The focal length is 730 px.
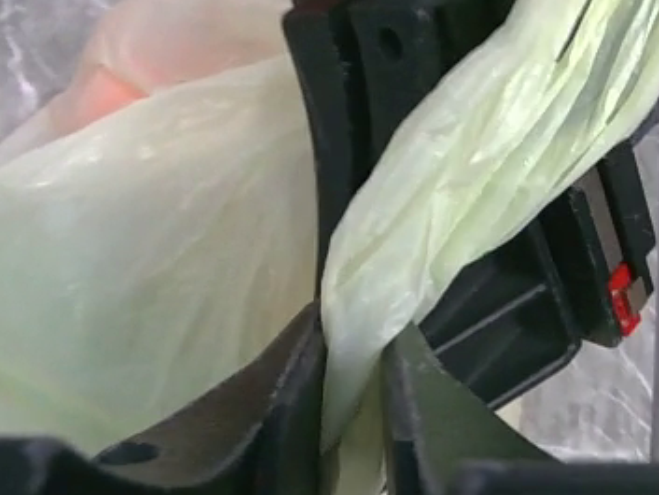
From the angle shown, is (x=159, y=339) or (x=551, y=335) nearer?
(x=551, y=335)

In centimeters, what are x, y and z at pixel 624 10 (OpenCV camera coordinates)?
(5.1, -4.1, 12.2)

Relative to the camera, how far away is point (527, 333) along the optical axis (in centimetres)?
18.0

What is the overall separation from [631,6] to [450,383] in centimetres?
7.3

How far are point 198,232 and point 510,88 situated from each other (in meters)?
0.115

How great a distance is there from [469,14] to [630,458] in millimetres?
320

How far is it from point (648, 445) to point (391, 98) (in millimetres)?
319

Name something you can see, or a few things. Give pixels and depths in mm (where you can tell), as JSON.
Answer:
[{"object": "orange fake fruit", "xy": [112, 83]}, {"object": "plastic bag", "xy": [538, 101], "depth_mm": 125}]

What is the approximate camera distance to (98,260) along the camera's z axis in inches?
8.70

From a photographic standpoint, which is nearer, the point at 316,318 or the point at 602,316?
the point at 316,318

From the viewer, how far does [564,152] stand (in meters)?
0.129

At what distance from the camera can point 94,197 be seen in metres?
0.227

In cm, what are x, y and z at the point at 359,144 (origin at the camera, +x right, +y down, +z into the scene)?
(0.7, -2.3, 16.4)

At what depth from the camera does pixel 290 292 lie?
19.9 centimetres

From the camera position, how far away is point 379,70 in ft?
0.491

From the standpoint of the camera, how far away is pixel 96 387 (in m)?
0.209

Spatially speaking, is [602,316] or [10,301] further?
[10,301]

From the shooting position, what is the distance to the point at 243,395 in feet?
0.322
